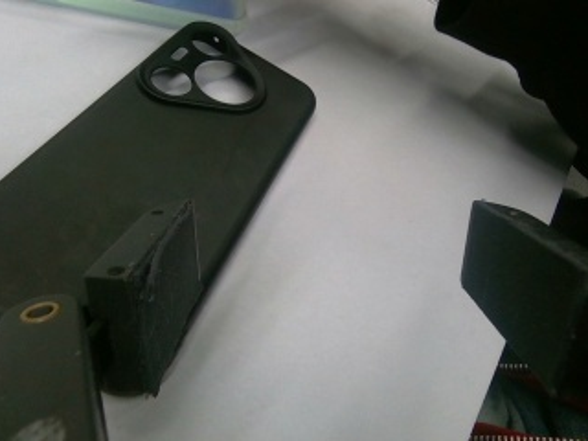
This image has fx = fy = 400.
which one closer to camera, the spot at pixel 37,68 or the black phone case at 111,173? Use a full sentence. Comparing the spot at pixel 37,68 with the black phone case at 111,173, the nearer to the camera is the black phone case at 111,173.
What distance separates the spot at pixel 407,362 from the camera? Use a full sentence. The camera is separated from the spot at pixel 407,362 by 163 mm.
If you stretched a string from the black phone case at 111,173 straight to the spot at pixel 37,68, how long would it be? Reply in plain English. Straight-line distance, the black phone case at 111,173 to the spot at pixel 37,68: 68 mm.
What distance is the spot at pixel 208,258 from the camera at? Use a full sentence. From the lens, the spot at pixel 208,258 is about 142 mm away.
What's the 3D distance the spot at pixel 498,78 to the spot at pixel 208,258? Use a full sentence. Measured in 3D, the distance from the spot at pixel 498,78 to the spot at pixel 208,258 is 284 mm.
